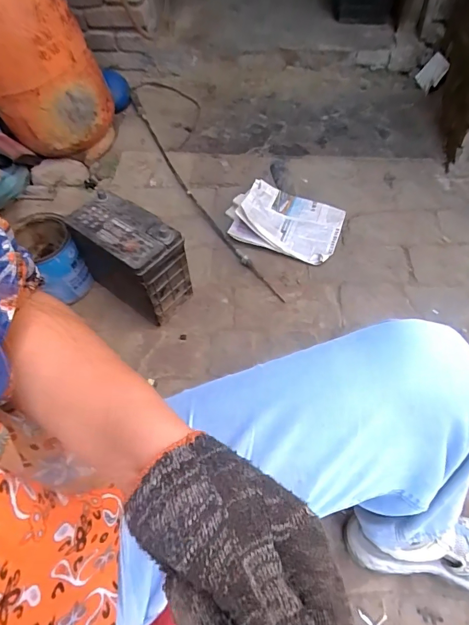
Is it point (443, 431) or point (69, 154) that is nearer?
point (443, 431)

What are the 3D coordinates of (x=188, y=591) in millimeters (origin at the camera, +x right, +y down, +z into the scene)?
(-20, 120, 170)

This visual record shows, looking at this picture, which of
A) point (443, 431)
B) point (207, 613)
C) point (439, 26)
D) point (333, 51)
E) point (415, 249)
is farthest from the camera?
point (333, 51)

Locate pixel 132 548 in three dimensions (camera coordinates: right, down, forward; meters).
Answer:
(-0.095, 0.221, 0.370)

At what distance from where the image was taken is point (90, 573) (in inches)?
12.14

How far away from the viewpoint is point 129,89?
1.444 metres

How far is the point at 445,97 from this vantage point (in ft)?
3.672

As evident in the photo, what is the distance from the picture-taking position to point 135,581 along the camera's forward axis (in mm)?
372

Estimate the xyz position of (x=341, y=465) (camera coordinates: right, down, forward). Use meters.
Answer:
(0.083, 0.119, 0.309)

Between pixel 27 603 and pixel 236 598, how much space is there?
0.609 ft

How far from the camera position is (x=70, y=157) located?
1245mm

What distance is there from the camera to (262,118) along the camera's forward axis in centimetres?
125.8

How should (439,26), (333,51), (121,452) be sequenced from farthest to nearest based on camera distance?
1. (333,51)
2. (439,26)
3. (121,452)

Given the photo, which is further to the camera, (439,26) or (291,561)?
(439,26)

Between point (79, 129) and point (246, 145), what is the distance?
1.629ft

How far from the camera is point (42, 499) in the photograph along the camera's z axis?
0.259 meters

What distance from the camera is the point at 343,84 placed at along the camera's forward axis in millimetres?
1283

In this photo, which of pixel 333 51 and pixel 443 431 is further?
pixel 333 51

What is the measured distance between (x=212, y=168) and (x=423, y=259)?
0.666m

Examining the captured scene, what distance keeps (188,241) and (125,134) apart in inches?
22.80

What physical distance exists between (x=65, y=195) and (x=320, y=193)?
761 millimetres

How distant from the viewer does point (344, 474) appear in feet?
1.022

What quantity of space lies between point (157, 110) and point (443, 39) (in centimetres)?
91.9
